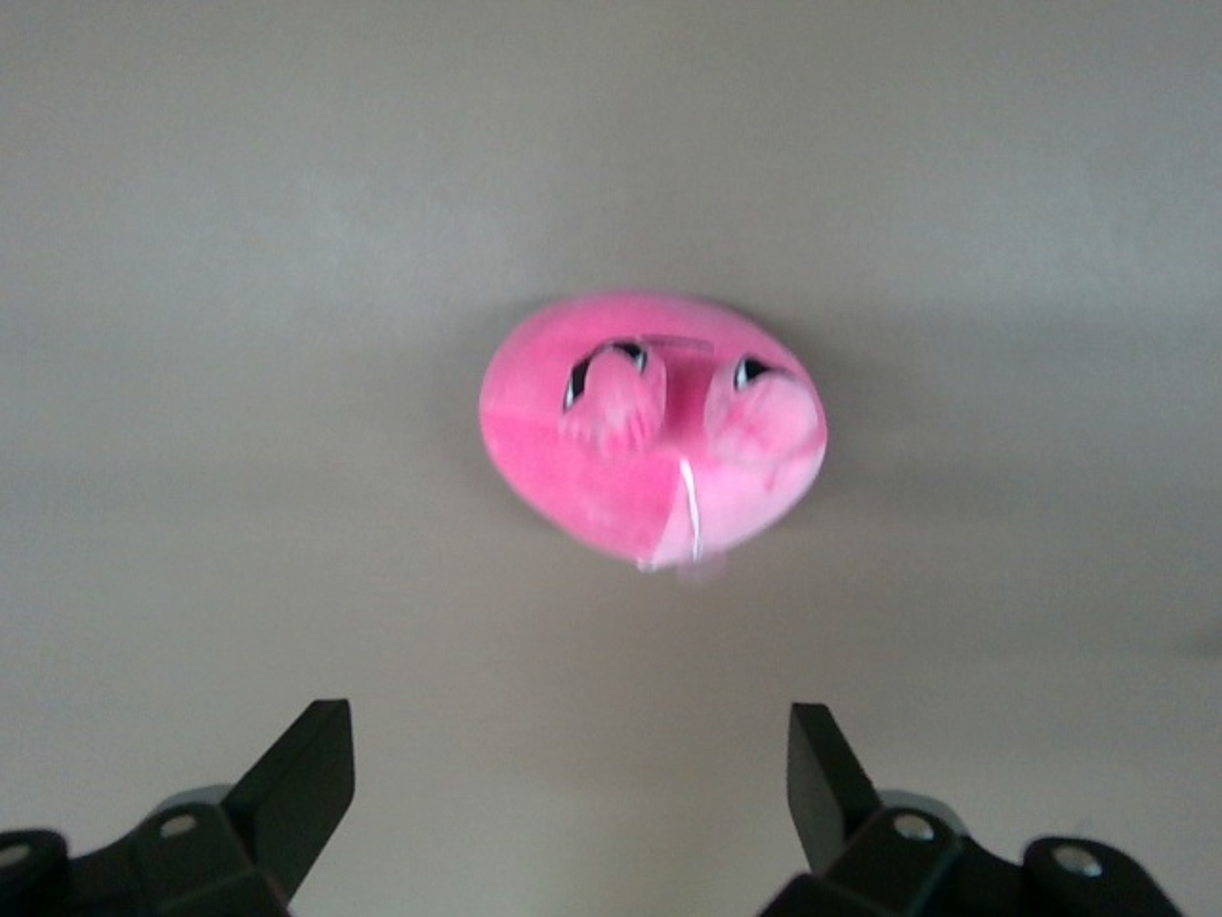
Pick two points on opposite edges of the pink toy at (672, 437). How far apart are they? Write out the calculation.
True size ≈ 16.8 cm
Opposite edges: (522, 324), (778, 517)
Size in the image = √((778 − 522)² + (517 − 324)²) = 321 px
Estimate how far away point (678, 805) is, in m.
0.550
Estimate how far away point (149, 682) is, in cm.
53.6
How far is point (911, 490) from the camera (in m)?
0.488
